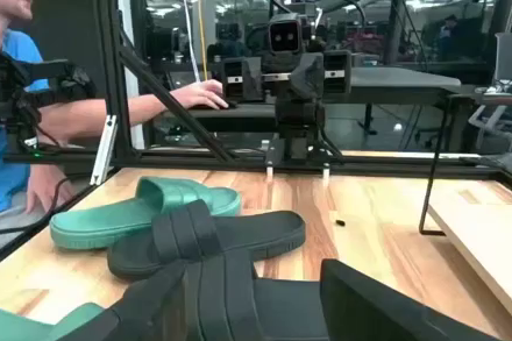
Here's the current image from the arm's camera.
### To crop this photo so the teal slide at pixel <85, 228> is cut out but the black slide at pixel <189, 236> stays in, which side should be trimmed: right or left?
left

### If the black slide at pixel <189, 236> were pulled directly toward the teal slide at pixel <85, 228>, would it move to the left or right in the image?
left

